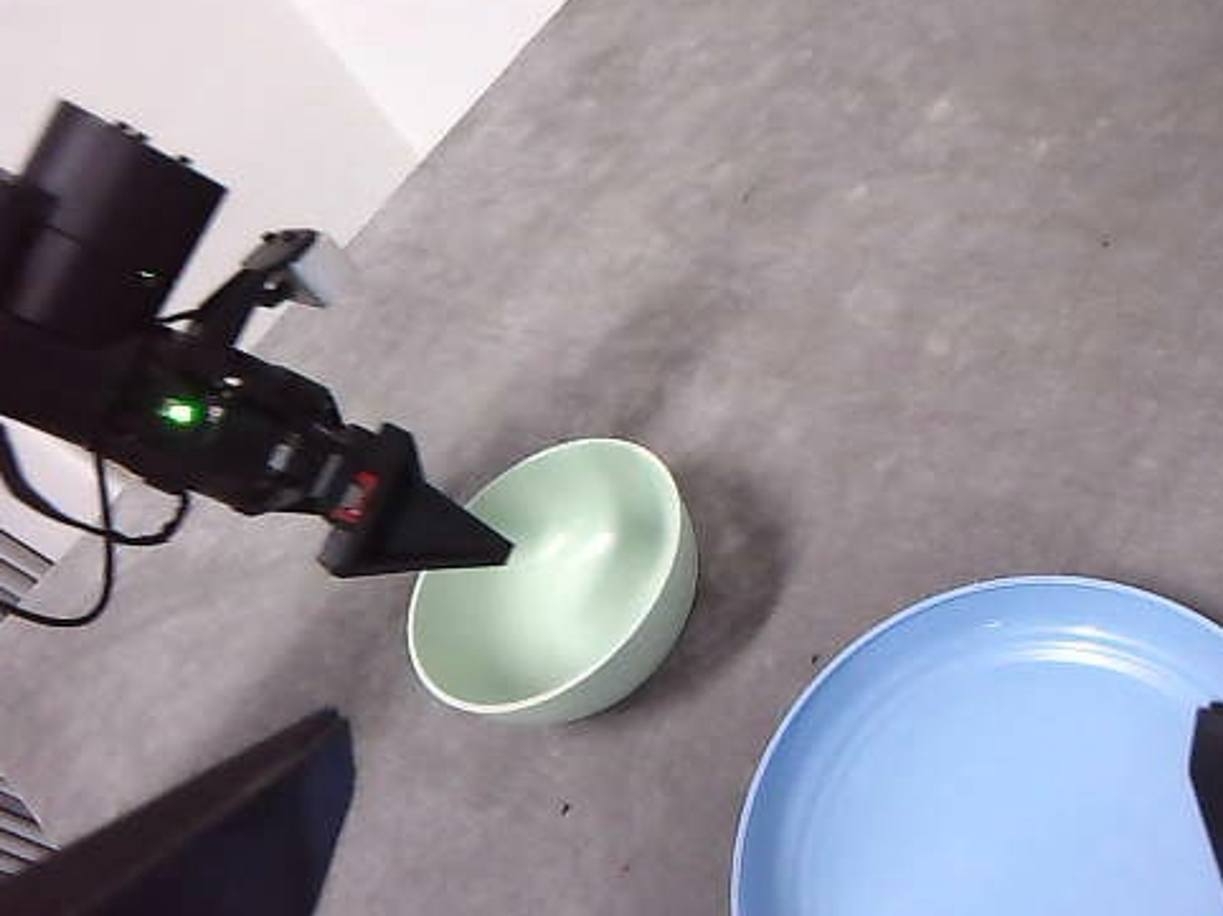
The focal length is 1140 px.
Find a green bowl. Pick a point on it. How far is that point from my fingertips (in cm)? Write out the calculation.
Where the fingertips would meet: pixel (780, 743), depth ≈ 12.3 cm
Green bowl: pixel (551, 635), depth ≈ 53.3 cm
Ahead = object depth − fingertip depth = 53.3 − 12.3 = 41.0 cm
Right of the fingertips ≈ -10.3 cm
Down from the fingertips ≈ 4.8 cm
Total distance = √(ahead² + right² + down²) = √(41.0² + (-10.3)² + 4.8²) = 42.5 cm
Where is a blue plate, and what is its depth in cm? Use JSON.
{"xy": [980, 891], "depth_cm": 38.4}
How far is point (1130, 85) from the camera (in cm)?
59.6
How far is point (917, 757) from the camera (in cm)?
41.5
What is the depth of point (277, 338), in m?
0.81
